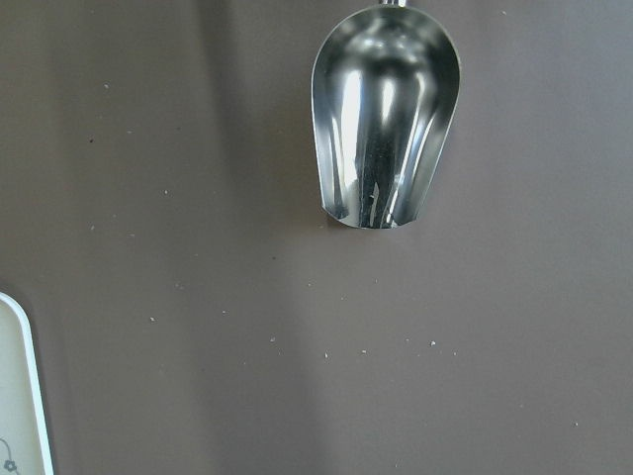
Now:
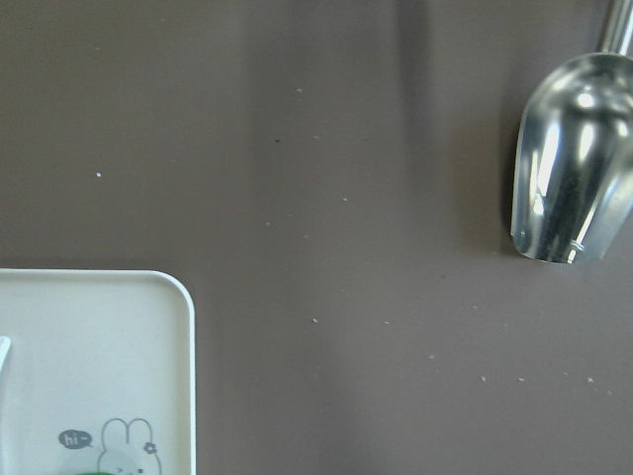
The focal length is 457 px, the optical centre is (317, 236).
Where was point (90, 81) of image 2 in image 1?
out of view
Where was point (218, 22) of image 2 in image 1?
[16, 27]
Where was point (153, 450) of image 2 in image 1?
[13, 467]
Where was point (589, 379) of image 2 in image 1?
[432, 342]
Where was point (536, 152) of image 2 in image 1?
[335, 119]
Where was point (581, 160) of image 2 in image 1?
[384, 121]
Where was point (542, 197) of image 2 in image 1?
[352, 163]
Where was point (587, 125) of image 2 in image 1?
[386, 82]
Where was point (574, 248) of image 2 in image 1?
[389, 211]
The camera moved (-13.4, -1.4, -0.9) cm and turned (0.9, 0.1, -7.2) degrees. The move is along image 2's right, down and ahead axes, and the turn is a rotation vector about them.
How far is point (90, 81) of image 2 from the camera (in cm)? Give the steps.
Same point in image 1: out of view, so can't triangulate
Depth ≈ 37.2 cm
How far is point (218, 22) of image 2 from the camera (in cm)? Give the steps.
Same point in image 1: (16, 27)
Lens distortion: small
Corrected for the turn = (16, 27) rotated by (-0.9, -0.1, 7.2) degrees = (45, 0)
Shift in x = 45 - 218 = -173 px
Pixels from centre = 45 - 317 = -272 px
Depth = (focal length × move right - pixels from centre × move ahead) / shift = (457 × (-13.4) - (-272) × (-0.9)) / (-173) = (-6123.8 - 244.8) / (-173) = -6368.6 / (-173) = 36.8 cm
